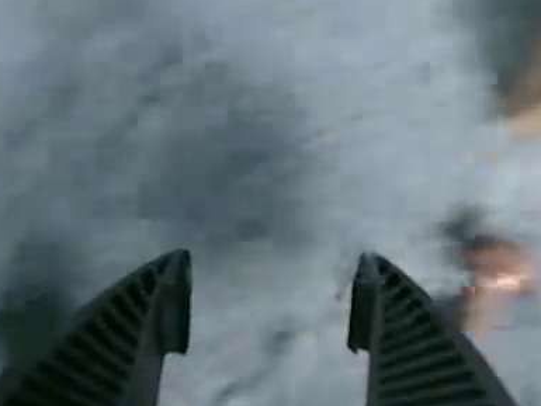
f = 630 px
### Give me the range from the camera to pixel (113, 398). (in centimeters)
9.3 centimeters

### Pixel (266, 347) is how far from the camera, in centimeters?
16.9 centimeters

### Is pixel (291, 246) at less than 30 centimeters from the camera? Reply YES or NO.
YES

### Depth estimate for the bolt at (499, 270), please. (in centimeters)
17.7 centimeters

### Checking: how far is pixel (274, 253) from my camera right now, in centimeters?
17.3 centimeters

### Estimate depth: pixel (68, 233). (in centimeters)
16.7 centimeters

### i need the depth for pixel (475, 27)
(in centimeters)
19.3 centimeters

